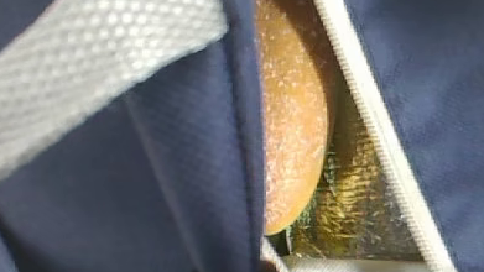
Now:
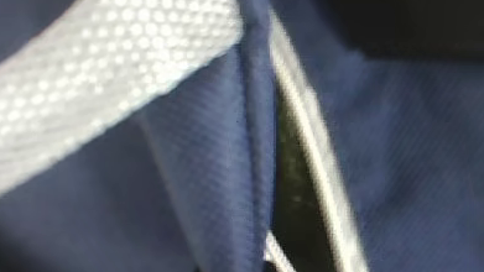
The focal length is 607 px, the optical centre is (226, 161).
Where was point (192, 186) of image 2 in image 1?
moved
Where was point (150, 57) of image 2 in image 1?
moved
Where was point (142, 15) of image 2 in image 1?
moved
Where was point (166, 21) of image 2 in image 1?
moved
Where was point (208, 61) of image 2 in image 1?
moved
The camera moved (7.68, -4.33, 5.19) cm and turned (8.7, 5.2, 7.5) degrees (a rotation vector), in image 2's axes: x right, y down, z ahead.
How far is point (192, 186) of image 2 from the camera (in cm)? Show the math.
Match in image 1: it moved, so can't triangulate
Estimated depth ≈ 9.7 cm
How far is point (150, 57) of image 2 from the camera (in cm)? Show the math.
Match in image 1: it moved, so can't triangulate
Estimated depth ≈ 9.3 cm
